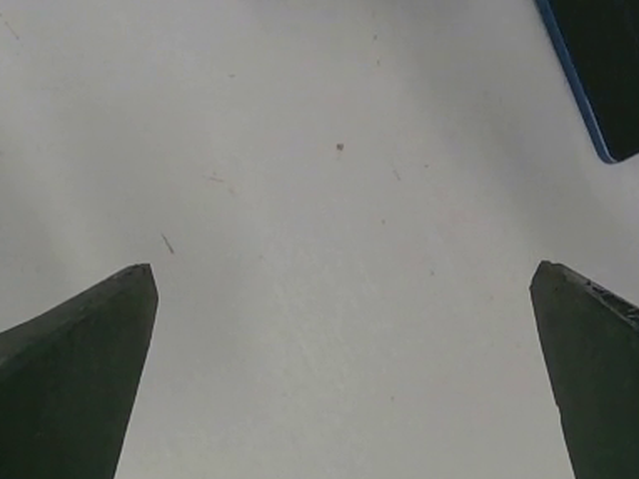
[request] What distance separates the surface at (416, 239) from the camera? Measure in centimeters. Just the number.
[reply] 37
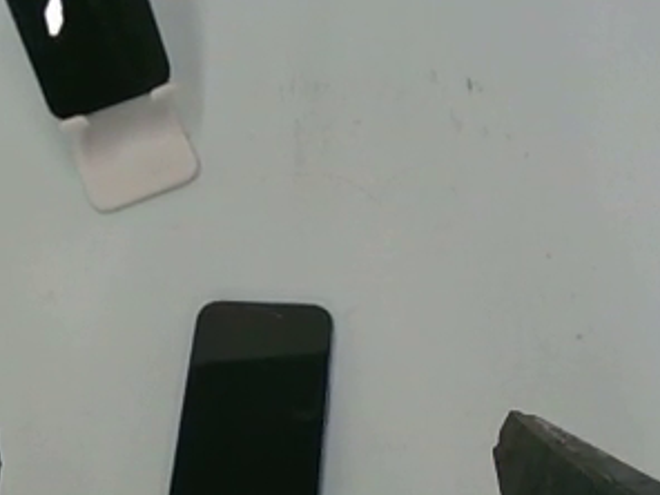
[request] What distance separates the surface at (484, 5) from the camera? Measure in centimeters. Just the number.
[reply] 57
